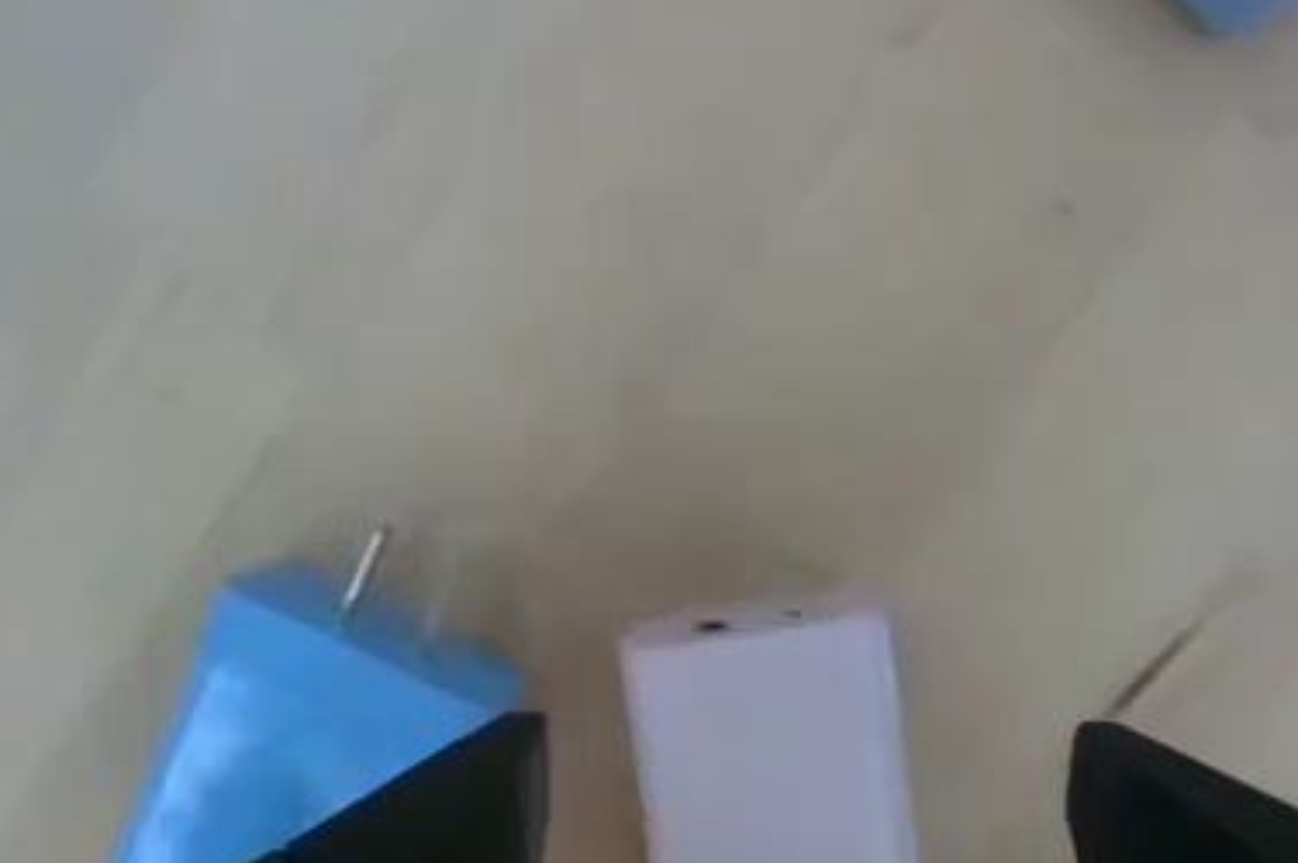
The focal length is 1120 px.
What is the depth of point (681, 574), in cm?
18.8
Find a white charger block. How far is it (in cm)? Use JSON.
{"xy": [764, 678], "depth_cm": 16.3}
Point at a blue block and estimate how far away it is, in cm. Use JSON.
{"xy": [326, 699], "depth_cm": 16.0}
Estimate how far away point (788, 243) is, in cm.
18.1
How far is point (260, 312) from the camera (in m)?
0.179
